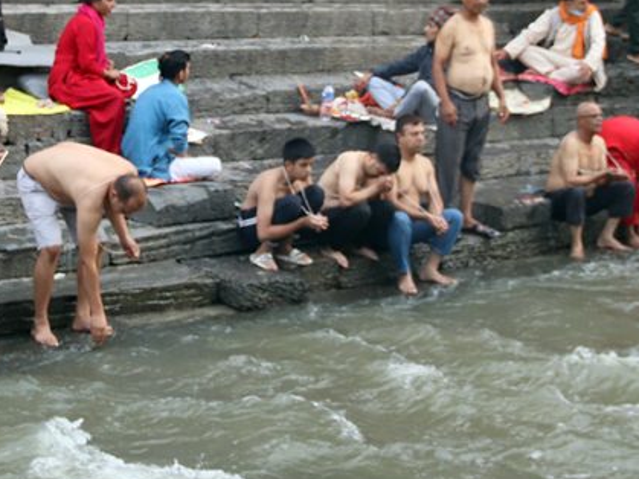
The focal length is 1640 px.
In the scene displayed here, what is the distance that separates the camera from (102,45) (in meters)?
10.1

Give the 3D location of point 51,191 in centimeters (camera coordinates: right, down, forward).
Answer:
(-139, -25, 840)

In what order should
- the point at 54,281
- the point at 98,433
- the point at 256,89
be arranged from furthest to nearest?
the point at 256,89 → the point at 54,281 → the point at 98,433

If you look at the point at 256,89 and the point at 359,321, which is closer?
the point at 359,321

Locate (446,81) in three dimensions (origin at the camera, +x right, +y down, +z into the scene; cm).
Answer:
(82, -103, 1071)

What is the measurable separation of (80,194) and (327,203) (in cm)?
200

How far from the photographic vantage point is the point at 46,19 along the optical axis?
11165mm

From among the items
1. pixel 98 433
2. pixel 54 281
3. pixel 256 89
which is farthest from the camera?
pixel 256 89

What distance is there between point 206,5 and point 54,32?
5.34 ft

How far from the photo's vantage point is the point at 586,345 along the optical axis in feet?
30.8

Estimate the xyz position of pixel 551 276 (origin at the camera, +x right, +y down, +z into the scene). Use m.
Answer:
(1.50, 0.24, 10.85)

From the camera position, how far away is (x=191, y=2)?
12.4 m

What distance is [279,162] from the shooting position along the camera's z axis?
1106cm

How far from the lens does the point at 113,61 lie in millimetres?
11074

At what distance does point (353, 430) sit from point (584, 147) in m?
4.16

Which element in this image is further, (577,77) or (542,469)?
(577,77)

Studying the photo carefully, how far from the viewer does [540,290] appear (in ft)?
34.4

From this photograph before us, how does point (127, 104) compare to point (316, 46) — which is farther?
point (316, 46)

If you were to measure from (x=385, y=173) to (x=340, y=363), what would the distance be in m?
1.49

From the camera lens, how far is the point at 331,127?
444 inches

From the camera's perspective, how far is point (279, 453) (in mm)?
7377

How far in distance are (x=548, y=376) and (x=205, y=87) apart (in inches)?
146

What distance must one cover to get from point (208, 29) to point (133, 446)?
5.39 meters
